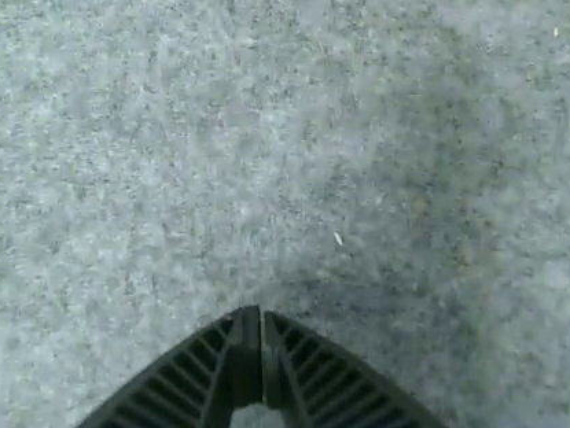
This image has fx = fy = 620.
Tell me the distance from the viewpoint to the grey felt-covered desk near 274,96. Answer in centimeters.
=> 17.8cm
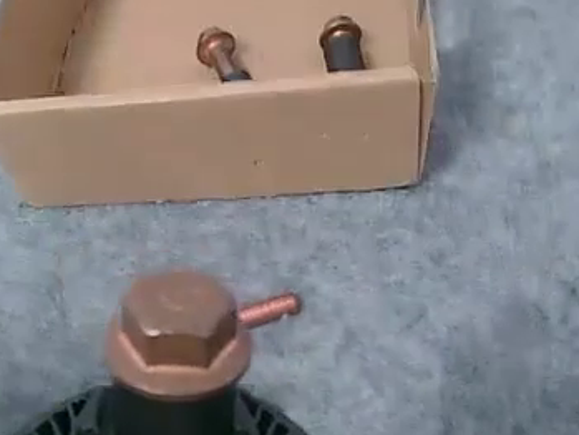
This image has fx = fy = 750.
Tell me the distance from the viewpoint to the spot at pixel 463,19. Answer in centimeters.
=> 39.8cm
